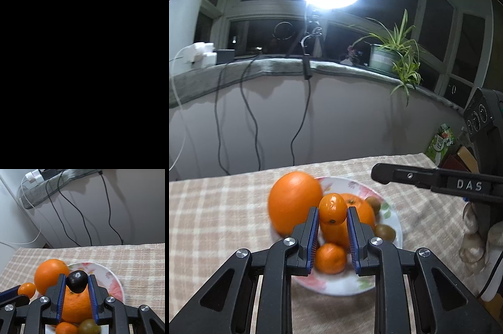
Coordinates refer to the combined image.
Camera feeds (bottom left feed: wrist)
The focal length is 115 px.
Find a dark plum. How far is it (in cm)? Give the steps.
Pixel: (77, 284)
Edges: (71, 291), (82, 270)
Span in the image = √((82 − 71)² + (291 − 270)²) = 24 px
True span ≈ 2.7 cm
Distance from the camera = focal length × true span ÷ span in the image = 115 × 2.7 ÷ 24 = 12.9 cm
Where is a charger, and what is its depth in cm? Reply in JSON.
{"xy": [34, 176], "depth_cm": 39.9}
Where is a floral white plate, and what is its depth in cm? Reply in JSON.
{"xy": [114, 280], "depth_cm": 18.1}
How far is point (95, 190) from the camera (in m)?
0.35
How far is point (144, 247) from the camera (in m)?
0.23
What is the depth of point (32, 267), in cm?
36.9
